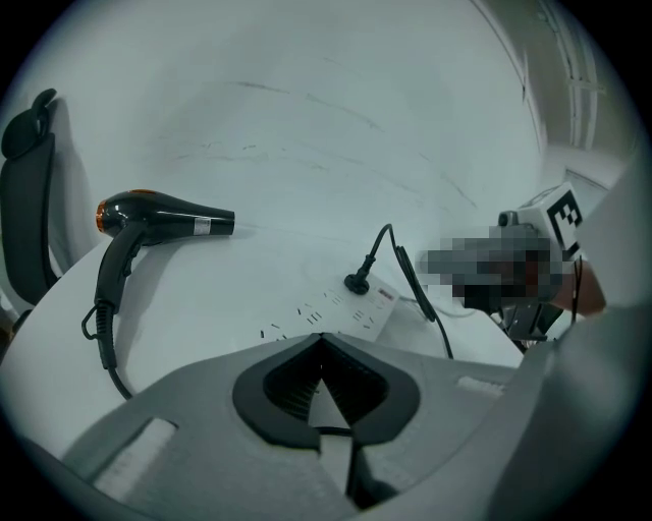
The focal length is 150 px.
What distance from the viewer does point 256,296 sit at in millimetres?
177

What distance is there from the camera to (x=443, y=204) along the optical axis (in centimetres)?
47.5

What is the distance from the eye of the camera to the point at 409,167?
0.370 meters

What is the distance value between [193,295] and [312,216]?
304 mm

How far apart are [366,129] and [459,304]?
0.495 meters

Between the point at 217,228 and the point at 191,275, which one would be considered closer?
the point at 191,275

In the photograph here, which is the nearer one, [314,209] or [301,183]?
[301,183]

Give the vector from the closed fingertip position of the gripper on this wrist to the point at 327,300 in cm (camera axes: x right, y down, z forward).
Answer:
(-0.6, -0.6, 6.2)

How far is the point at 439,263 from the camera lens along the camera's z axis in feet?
0.439

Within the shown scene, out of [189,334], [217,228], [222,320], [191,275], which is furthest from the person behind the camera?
[217,228]

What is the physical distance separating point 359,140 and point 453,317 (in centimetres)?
45.1

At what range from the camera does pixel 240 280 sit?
0.629ft

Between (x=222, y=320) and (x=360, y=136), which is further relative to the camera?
(x=360, y=136)

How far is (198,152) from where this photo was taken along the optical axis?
0.736ft

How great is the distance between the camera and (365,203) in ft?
1.303

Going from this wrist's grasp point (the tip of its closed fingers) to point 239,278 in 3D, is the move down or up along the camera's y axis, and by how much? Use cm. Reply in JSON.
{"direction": "up", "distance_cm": 2.7}

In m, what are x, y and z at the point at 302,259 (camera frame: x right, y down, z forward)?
(-0.045, 0.002, 0.284)

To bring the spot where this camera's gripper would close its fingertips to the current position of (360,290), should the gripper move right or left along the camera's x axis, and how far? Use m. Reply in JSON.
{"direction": "right", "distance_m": 0.036}

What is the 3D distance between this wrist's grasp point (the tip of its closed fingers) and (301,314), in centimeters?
4.8

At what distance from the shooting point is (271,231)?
0.351 m

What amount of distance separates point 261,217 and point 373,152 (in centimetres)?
31.8

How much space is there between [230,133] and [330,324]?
38.4 cm

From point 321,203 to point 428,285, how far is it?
1.130ft

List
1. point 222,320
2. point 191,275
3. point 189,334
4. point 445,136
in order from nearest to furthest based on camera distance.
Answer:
point 189,334, point 222,320, point 191,275, point 445,136

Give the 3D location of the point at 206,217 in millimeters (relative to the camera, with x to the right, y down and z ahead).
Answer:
(-201, -70, 215)

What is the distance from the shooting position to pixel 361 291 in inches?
7.70

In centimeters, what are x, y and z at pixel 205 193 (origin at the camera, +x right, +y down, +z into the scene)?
(-26.7, -14.5, 27.4)
